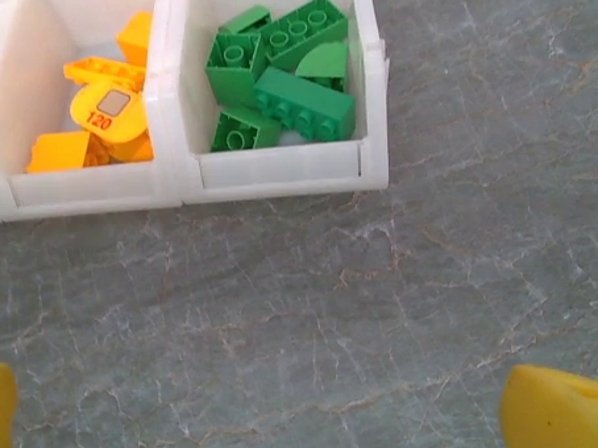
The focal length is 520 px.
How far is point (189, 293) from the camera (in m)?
0.309
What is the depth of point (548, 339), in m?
0.261
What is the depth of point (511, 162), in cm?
31.1
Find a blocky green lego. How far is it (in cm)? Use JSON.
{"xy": [310, 108], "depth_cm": 31.6}
